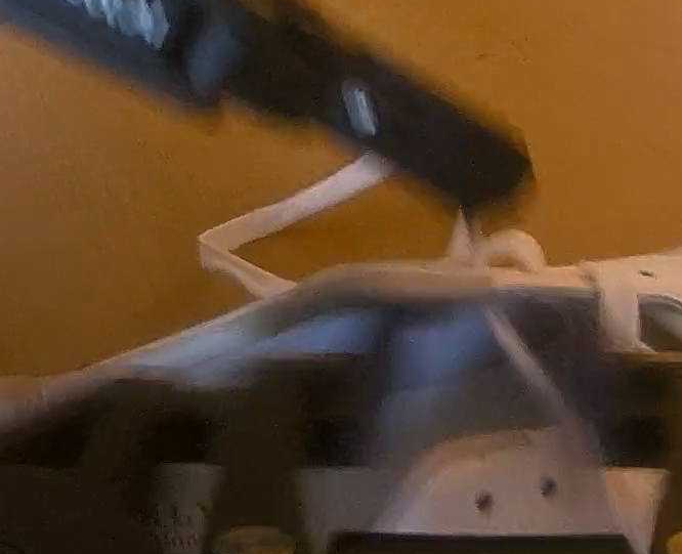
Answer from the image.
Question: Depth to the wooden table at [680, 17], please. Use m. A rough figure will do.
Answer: 0.34 m

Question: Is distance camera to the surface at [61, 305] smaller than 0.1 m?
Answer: no

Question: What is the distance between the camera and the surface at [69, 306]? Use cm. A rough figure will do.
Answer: 30 cm

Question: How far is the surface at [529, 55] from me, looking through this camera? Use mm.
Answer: 338 mm

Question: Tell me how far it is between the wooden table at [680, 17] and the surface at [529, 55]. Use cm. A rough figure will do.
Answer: 9 cm

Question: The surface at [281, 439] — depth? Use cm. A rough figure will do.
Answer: 8 cm

